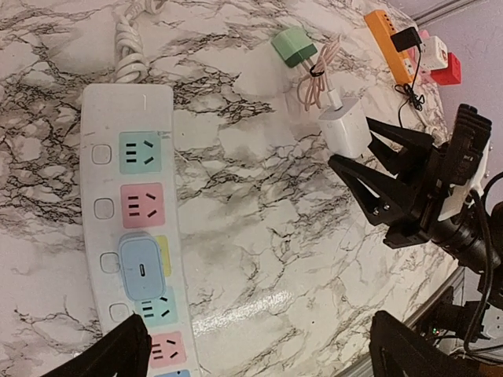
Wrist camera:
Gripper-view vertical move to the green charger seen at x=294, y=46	up
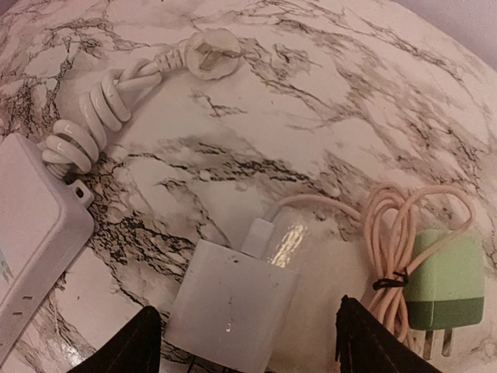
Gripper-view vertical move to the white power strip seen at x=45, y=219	up
